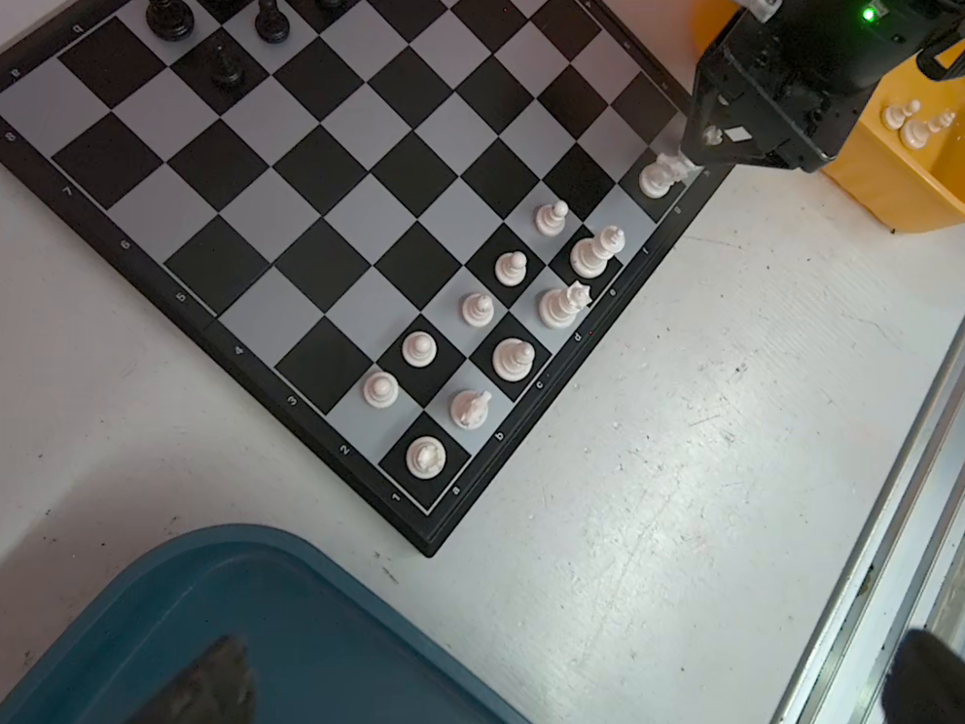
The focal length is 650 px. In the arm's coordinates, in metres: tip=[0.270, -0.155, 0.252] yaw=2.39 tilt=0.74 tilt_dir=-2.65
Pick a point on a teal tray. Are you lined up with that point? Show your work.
Teal tray: at (415, 692)
Spot straight below the gripper: (419, 537)
Error right in the picture ≈ 0.003 m
Error up in the picture ≈ -0.065 m
Picture right, in the arm's axes = (cos(yaw), sin(yaw)) = (cos(2.39), sin(2.39)) = (-0.731, 0.683)
Picture up, in the arm's axes = (-sin(yaw), cos(yaw)) = (-0.683, -0.731)
Move = error right · picture right + error up · picture up = 0.003 · (-0.731, 0.683) + (-0.065) · (-0.683, -0.731) = (0.042, 0.050) m
New position = tip + move = (0.270, -0.155) + (0.042, 0.050) = (0.312, -0.105) m
Distance to move = √(0.042² + 0.050²) = 0.065 m
Lined up (within 0.02 m)? 0.065 ≥ 0.02, so no
